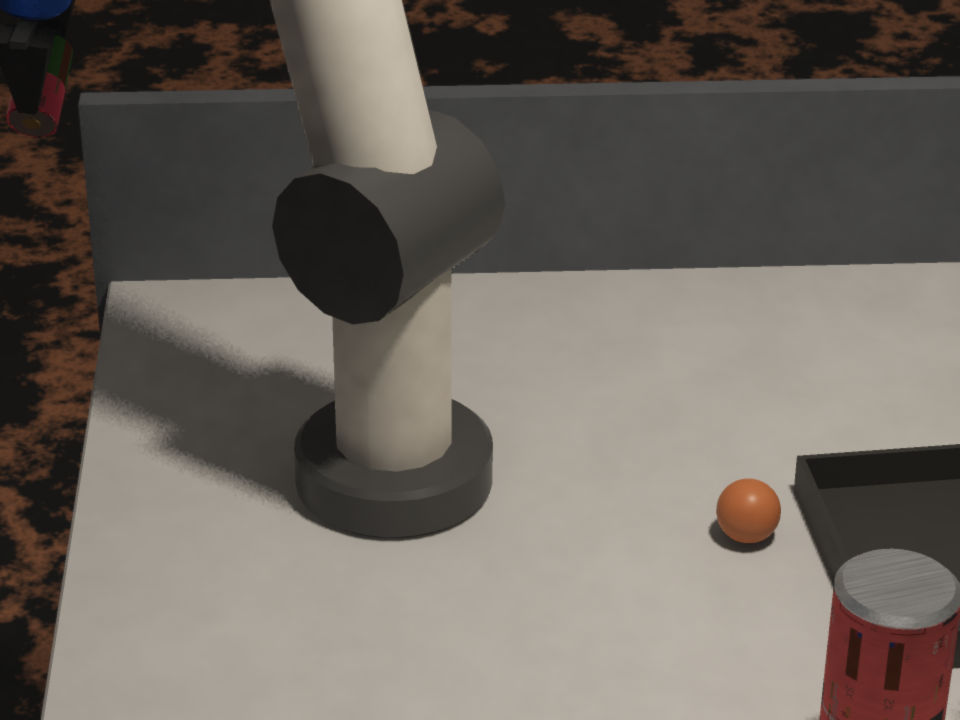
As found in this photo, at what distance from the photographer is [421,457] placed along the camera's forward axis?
1457 millimetres

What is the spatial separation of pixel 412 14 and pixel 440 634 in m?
2.717

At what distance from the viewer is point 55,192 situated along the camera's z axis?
11.277 ft

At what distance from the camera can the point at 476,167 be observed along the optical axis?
1.396 metres

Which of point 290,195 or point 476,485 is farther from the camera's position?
point 476,485

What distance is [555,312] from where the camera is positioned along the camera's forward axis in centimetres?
169.0

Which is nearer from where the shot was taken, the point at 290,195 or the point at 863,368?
the point at 290,195

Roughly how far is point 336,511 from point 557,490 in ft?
0.481

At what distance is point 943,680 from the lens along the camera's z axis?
4.029 feet

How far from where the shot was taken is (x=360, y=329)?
140.9cm

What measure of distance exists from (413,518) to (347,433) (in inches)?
2.64

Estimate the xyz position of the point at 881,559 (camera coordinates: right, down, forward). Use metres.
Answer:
(0.211, 0.105, 1.238)

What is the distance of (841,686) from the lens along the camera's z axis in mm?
1235

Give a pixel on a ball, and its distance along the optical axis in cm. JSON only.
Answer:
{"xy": [748, 510], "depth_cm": 143.0}

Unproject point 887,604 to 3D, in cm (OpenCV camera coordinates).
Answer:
(20.9, 12.5, 120.6)

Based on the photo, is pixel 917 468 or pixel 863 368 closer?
pixel 917 468

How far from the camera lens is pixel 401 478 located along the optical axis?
4.760 feet

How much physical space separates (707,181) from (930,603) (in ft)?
1.855
